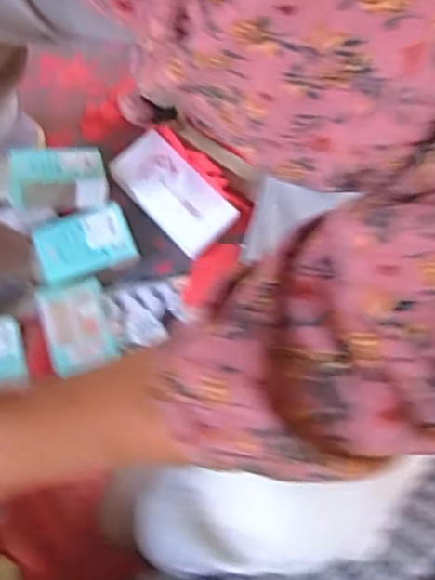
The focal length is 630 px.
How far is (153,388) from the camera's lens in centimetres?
25.5

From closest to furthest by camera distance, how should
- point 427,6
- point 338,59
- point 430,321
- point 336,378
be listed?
point 427,6
point 338,59
point 430,321
point 336,378

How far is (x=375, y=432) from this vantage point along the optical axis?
0.802 feet

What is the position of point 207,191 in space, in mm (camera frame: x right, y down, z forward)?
(-12, -120, 759)

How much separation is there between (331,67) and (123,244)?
1.832ft

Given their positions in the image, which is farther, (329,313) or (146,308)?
(146,308)

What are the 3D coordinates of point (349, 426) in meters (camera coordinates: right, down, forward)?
(0.048, 0.050, 0.245)

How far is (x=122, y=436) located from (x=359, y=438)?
9.0 centimetres

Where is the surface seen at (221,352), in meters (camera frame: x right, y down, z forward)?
(0.001, 0.023, 0.241)

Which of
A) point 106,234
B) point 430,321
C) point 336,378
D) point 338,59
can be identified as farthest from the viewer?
point 106,234

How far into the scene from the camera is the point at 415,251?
0.20 metres

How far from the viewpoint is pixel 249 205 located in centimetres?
75.9

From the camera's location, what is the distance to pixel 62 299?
734 mm

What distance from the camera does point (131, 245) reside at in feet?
2.44

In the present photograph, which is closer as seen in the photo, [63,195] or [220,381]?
[220,381]

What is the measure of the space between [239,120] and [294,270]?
0.07 meters

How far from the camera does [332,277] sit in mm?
257

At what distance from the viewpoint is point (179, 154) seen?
74.4 centimetres

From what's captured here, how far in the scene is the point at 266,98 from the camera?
237mm

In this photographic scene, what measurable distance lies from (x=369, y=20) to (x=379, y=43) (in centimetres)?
1.0

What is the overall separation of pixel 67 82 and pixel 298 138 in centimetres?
64.2

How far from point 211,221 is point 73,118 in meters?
0.23

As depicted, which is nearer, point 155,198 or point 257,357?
point 257,357
